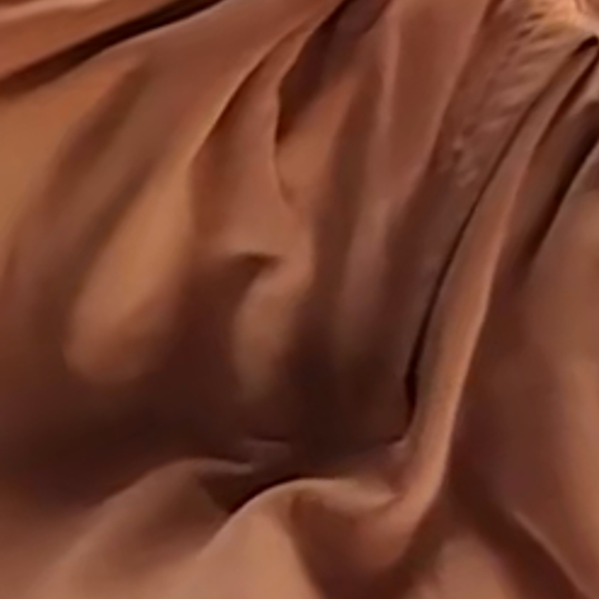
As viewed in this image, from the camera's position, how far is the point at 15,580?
574mm

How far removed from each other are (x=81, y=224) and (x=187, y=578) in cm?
14.6

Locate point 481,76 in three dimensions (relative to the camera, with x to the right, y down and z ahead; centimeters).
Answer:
(6.9, -8.5, 54.8)

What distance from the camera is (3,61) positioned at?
57.4cm

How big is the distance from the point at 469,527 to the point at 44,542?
0.172 metres

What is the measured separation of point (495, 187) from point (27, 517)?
23.1 cm

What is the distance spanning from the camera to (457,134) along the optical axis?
547 millimetres

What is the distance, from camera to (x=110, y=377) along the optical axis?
23.30 inches

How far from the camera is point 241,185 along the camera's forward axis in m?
0.568

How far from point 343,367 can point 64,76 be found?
0.159 meters

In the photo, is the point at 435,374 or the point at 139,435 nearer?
the point at 435,374

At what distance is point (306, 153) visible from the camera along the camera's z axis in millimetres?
557

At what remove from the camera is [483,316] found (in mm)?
534

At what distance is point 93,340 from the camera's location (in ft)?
1.915

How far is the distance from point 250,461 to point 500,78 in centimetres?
17.6

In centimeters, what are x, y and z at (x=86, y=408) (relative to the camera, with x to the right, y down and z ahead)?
(-8.8, 4.5, 59.6)

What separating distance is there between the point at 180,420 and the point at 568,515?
0.161 meters

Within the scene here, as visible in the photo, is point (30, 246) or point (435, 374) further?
point (30, 246)

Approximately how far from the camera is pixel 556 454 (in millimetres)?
516

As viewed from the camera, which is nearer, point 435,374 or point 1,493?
point 435,374

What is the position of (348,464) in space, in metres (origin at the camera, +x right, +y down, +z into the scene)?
(0.018, 0.063, 0.560)
